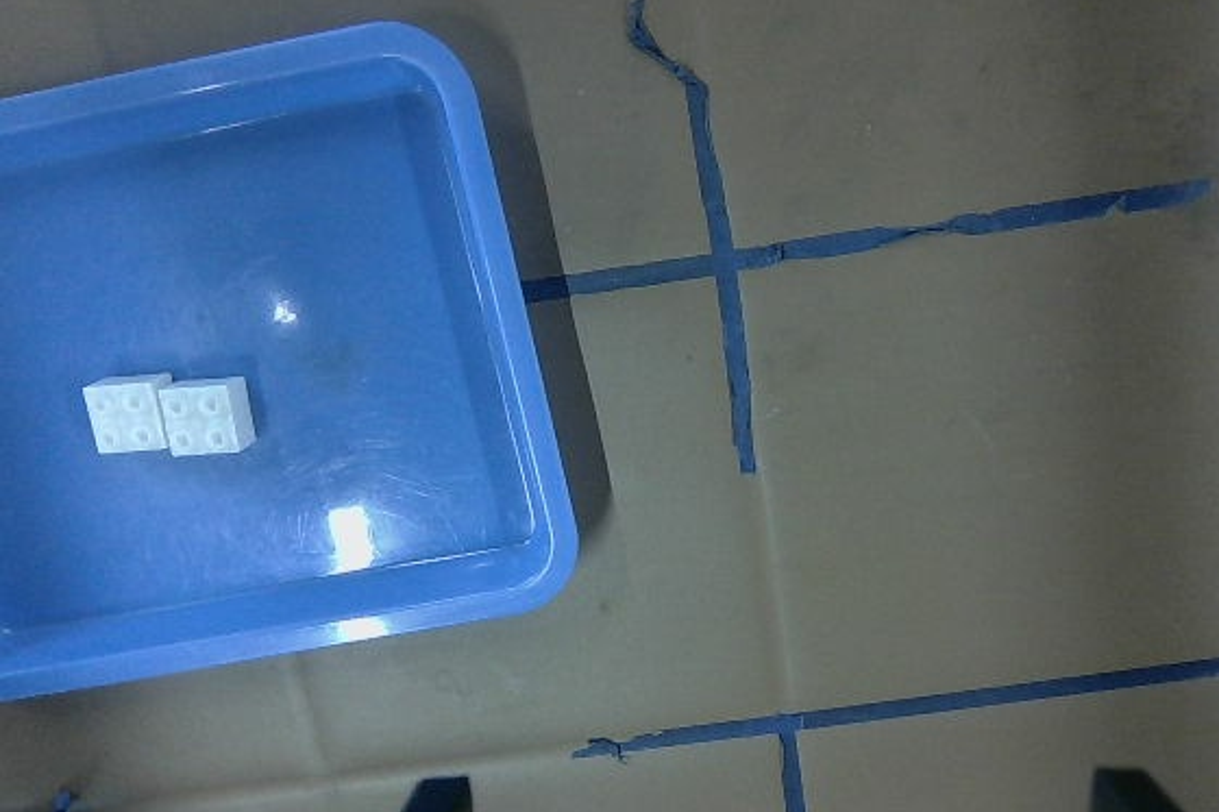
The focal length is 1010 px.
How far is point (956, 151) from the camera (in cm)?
44.8
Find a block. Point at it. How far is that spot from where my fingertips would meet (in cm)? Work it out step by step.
Where the fingertips would meet: pixel (777, 800), depth ≈ 16.0 cm
Block: pixel (122, 406), depth ≈ 45.9 cm
Ahead = object depth - fingertip depth = 45.9 - 16.0 = 29.9 cm
Right of the fingertips ≈ -27.9 cm
Down from the fingertips ≈ -6.7 cm
Distance = √(ahead² + right² + down²) = √(29.9² + (-27.9)² + (-6.7)²) = 41.4 cm
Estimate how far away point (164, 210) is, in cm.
45.4
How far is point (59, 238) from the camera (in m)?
0.458
